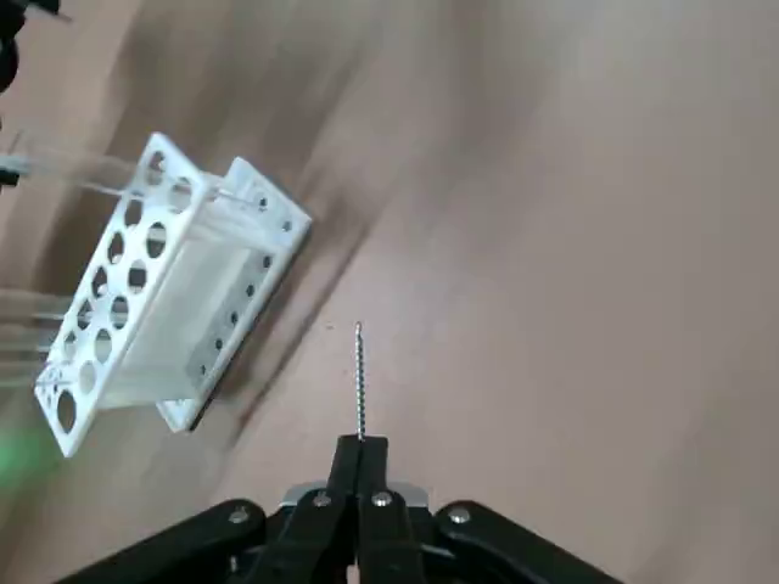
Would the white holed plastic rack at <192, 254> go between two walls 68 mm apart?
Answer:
no
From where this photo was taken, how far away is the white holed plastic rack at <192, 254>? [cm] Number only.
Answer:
33.1
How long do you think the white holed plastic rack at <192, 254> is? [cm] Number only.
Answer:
25.1
